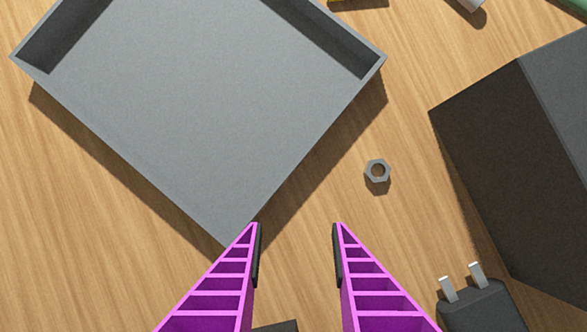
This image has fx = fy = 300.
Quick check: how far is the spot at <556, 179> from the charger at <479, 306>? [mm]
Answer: 101 mm
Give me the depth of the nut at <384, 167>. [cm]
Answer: 21.3 cm
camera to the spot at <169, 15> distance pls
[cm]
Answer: 23.0 cm
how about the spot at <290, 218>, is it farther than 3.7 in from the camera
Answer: Yes
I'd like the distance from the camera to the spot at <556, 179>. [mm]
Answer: 135 mm
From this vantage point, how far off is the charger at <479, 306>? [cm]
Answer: 19.2 cm
